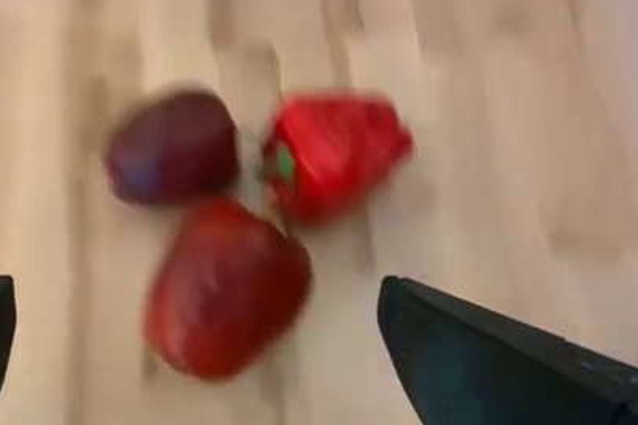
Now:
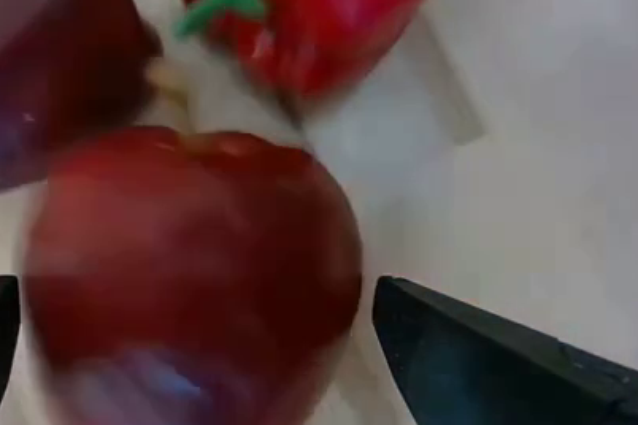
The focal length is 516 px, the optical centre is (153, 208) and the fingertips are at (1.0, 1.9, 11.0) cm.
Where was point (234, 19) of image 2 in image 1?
[280, 179]
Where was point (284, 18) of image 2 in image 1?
[299, 185]
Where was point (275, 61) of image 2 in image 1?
[289, 196]
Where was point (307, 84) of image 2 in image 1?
[298, 211]
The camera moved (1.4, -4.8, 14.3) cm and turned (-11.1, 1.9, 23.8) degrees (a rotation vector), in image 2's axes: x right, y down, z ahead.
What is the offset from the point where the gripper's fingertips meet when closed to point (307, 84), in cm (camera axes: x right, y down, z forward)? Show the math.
In image 1: (298, 211)
Lens distortion: small
Without the rotation = (298, 211) rotated by (11.1, -1.9, -23.8) degrees = (252, 56)
Parallax in x = 252 - 307 = -55 px
Pixels from centre = 252 - 153 = 99 px
Depth = (focal length * move right - pixels from centre * move ahead) / parallax = (516 * 1.4 - 99 * 14.3) / (-55) = (722.4 - 1415.7) / (-55) = -693.3 / (-55) = 12.6 cm
Right of the camera = (x - centre x) * depth / focal length = (307 - 153) * 12.6 / 516 = 3.8 cm
Down from the camera = (y - centre y) * depth / focal length = (84 - 208) * 12.6 / 516 = -3.0 cm
From the fingertips = (right, down, depth) - fingertips = (3.8, -3.0, 12.6) - (1.0, 1.9, 11.0) = (2.8, -4.9, 1.6) cm
Would the fingertips close on that exact spot? no
